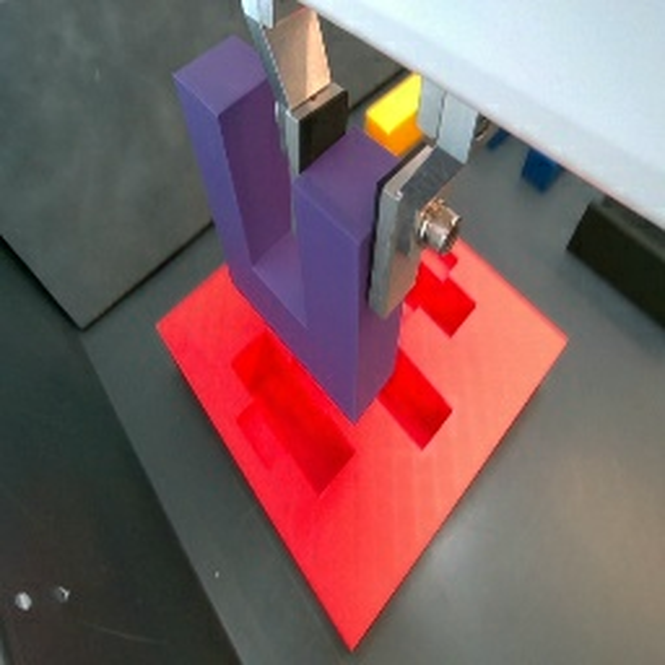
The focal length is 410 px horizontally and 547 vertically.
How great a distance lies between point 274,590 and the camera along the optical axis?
0.966ft

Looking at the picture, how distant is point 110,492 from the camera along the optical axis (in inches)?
11.02

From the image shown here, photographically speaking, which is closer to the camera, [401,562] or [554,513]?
[401,562]

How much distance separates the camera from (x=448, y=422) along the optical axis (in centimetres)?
28.6

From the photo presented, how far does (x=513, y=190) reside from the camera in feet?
1.465

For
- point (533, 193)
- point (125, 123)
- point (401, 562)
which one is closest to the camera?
point (401, 562)

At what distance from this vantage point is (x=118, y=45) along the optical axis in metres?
0.382

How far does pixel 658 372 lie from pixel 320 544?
318 mm

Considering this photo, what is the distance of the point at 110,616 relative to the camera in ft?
0.697

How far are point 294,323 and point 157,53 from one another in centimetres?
32.1

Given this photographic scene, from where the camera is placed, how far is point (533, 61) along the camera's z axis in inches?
2.50

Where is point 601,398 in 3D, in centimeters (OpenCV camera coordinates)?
(23.7, 4.1, 34.4)

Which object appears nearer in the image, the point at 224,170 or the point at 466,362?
the point at 224,170

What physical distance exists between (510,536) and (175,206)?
1.251ft

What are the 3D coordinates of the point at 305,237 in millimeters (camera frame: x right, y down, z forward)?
(-7, -27, 149)

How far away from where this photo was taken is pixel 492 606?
0.285 m

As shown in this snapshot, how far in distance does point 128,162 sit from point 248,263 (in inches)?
10.12

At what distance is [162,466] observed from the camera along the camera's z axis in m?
0.336

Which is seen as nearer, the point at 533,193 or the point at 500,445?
the point at 500,445

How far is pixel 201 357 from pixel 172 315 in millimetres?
41

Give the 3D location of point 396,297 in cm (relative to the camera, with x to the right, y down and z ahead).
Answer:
(2.5, -1.0, 14.1)

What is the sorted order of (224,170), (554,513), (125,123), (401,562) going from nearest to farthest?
(224,170) < (401,562) < (554,513) < (125,123)

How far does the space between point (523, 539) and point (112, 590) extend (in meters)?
0.278
